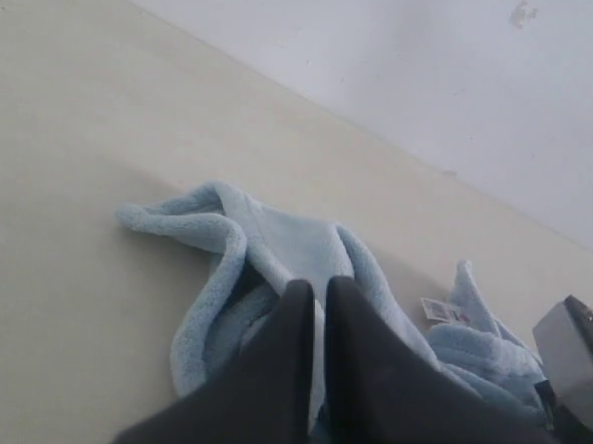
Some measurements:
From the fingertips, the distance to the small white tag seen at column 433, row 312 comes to 13.9 in.
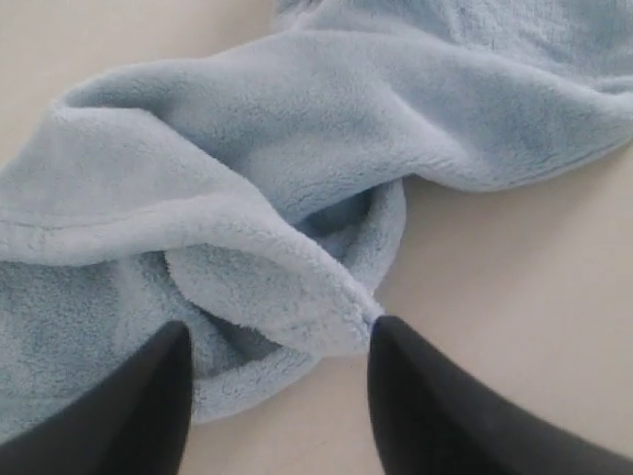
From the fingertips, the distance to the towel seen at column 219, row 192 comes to 4.1 in.
